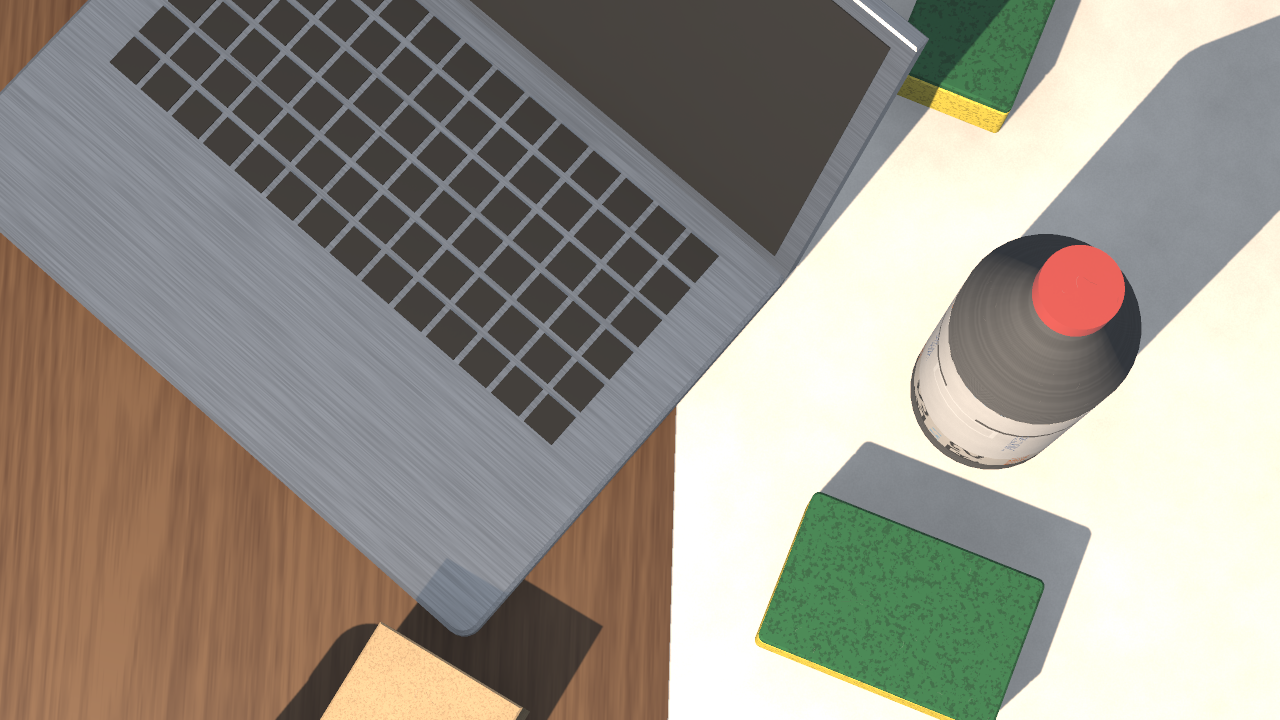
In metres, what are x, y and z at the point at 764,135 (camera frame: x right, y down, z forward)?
(0.051, -0.091, 0.922)

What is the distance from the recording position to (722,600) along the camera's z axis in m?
0.980

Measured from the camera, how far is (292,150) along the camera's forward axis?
1003mm

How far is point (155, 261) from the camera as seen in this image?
0.995 meters

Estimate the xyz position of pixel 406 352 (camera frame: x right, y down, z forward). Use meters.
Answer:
(-0.102, -0.003, 0.987)

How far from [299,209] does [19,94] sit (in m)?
0.137

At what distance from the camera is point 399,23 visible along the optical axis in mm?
1013

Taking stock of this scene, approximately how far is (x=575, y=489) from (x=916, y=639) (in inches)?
6.26

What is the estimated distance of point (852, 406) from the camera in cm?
99.5

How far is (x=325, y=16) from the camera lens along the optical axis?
3.326 feet

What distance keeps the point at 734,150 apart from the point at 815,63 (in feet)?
0.299

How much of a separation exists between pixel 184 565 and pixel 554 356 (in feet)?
0.605

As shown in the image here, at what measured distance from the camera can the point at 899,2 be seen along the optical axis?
102.8 cm

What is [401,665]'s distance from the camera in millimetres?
916

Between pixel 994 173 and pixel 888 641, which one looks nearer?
pixel 888 641
